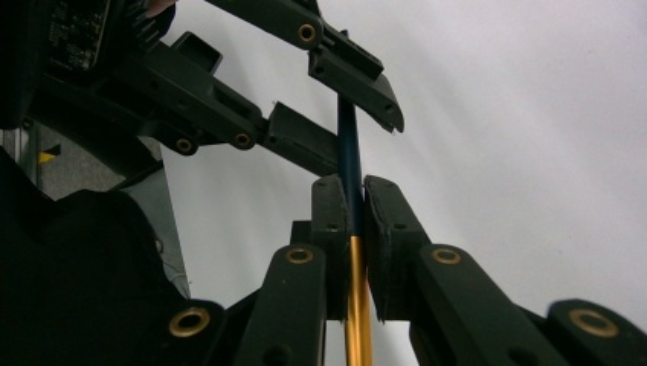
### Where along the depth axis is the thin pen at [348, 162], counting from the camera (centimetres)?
The z-distance from the camera to the thin pen at [348, 162] is 9.7 centimetres.

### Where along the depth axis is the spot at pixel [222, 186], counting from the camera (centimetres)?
The z-distance from the camera to the spot at pixel [222, 186] is 21.9 centimetres.

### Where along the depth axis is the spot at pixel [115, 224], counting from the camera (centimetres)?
The z-distance from the camera to the spot at pixel [115, 224] is 29.9 centimetres.

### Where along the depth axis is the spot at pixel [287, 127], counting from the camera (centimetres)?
The z-distance from the camera to the spot at pixel [287, 127] is 12.9 centimetres.

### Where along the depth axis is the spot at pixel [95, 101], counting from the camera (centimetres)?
The z-distance from the camera to the spot at pixel [95, 101] is 11.1 centimetres.

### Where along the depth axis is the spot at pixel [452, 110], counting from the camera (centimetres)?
The z-distance from the camera to the spot at pixel [452, 110] is 20.3 centimetres.

